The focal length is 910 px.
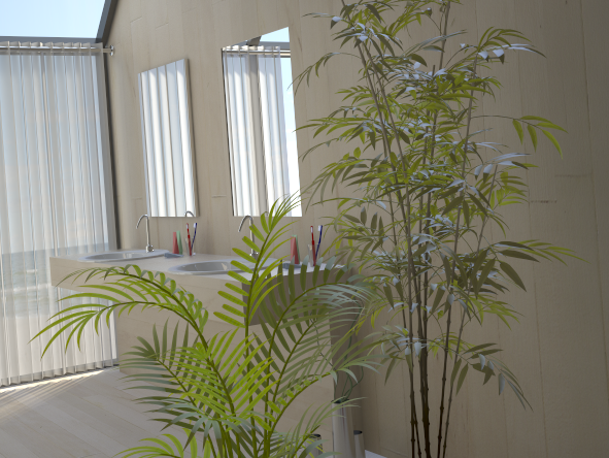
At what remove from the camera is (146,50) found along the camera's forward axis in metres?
5.41

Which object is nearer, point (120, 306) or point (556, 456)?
point (556, 456)

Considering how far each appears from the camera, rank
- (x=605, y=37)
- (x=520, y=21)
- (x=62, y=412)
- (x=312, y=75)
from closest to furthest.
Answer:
(x=605, y=37) → (x=520, y=21) → (x=312, y=75) → (x=62, y=412)

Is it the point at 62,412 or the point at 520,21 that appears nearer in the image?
the point at 520,21

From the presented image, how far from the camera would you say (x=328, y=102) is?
389 cm

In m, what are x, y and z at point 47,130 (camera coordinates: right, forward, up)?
(-1.61, 5.67, 0.62)

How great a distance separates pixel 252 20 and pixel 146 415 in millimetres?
2068

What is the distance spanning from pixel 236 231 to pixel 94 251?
150 centimetres

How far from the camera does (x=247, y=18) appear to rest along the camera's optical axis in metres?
4.39

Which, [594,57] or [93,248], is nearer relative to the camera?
[594,57]

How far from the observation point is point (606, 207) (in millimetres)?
2733

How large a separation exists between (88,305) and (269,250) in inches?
84.8

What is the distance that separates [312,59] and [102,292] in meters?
1.79

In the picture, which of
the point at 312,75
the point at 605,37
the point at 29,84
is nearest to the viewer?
the point at 605,37

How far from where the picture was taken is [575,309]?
288 centimetres

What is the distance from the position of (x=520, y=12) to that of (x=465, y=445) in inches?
61.1

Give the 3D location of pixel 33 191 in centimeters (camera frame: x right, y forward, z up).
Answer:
(-168, 564, 23)

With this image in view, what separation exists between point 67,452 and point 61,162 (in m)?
2.16

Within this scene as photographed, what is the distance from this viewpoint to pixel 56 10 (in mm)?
15311

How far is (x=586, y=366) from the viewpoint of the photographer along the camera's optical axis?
2.86 m

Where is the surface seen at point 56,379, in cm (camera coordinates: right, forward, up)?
(-155, 577, -93)

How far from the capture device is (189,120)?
497 centimetres

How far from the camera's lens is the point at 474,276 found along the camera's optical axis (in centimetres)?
240
